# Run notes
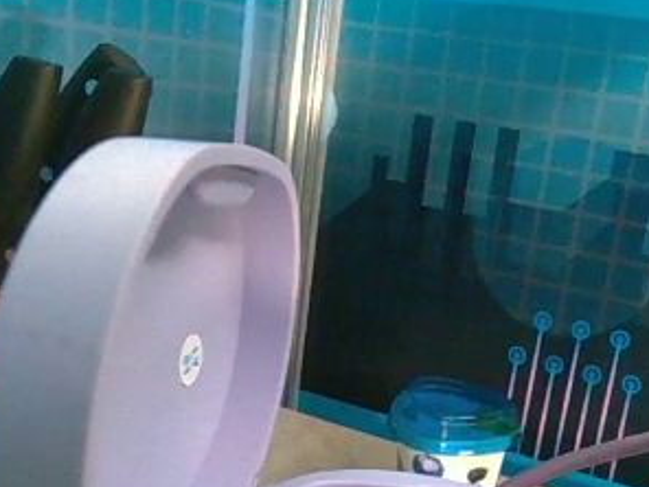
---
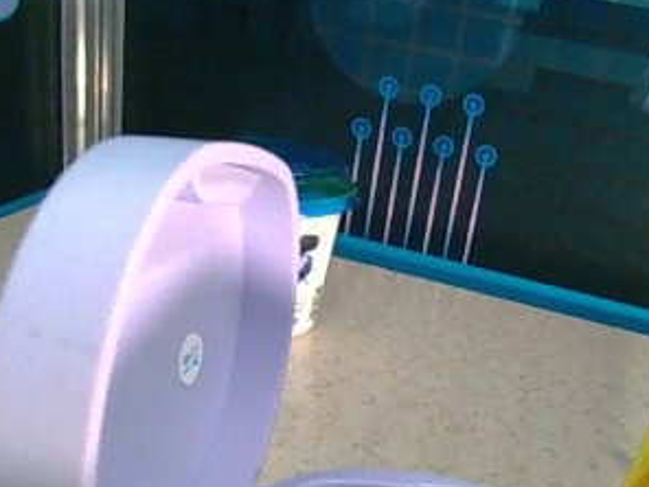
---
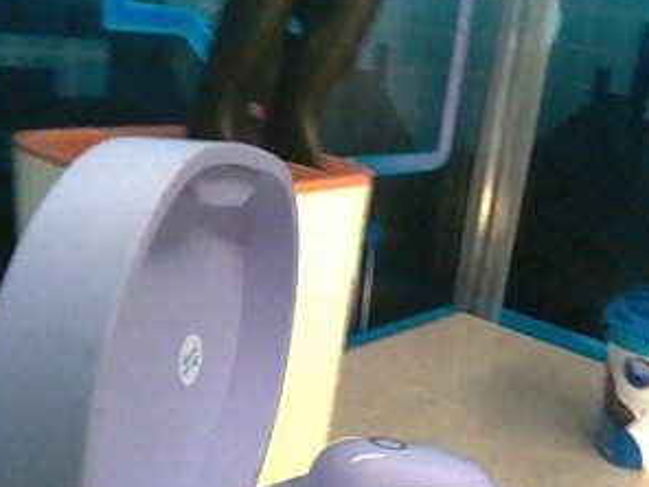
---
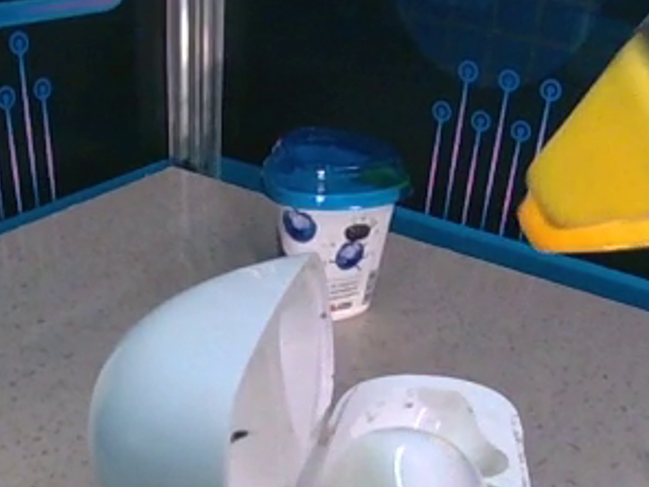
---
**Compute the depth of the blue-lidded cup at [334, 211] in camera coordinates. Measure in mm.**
Approximately 532 mm.

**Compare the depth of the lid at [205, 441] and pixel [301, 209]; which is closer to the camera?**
The lid at [205, 441].

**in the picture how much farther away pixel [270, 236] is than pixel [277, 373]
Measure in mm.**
Approximately 632 mm.

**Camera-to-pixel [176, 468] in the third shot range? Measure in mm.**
Approximately 84 mm.

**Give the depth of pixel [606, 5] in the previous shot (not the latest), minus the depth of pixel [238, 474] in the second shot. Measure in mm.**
707 mm.

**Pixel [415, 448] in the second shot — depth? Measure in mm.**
Approximately 452 mm.

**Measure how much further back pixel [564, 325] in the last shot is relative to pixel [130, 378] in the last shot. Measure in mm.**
Approximately 538 mm.

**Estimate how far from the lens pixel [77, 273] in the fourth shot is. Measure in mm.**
Approximately 625 mm.

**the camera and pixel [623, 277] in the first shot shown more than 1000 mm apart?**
No.

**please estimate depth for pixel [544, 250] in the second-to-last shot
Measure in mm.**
Approximately 874 mm.

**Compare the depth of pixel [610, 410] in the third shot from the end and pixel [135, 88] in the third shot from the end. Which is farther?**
Pixel [135, 88] in the third shot from the end.

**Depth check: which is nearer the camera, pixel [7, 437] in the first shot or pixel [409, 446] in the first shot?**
Pixel [7, 437] in the first shot.

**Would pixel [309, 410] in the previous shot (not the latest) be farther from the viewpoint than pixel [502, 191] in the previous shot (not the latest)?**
No.

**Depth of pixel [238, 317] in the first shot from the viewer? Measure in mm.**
Approximately 99 mm.

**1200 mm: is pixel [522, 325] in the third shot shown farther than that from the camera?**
No.

